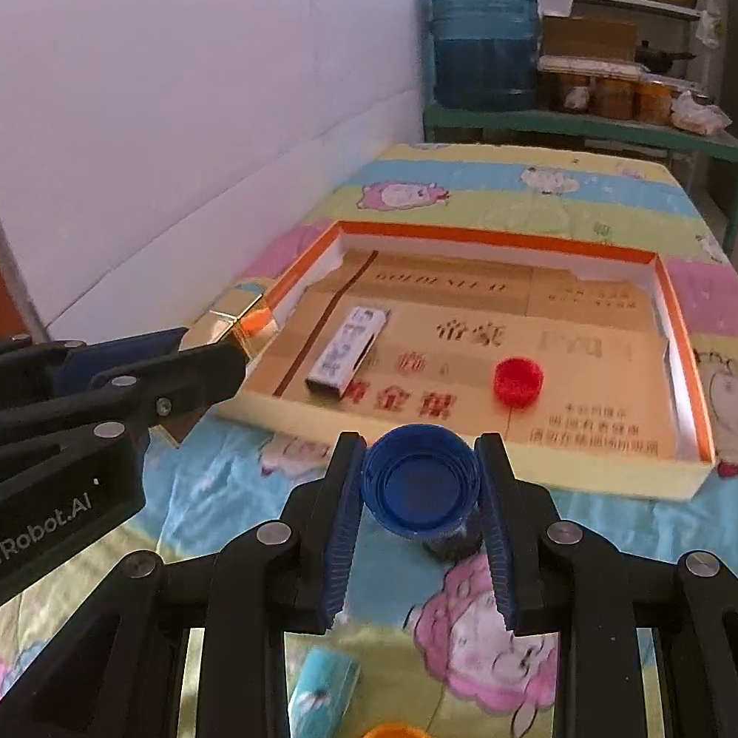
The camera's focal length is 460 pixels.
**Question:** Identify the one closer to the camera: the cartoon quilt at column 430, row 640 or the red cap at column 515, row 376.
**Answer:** cartoon quilt

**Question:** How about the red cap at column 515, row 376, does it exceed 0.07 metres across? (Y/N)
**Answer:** N.

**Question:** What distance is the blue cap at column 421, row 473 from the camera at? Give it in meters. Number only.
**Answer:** 0.115

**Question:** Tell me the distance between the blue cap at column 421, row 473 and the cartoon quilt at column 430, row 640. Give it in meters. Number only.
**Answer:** 0.108

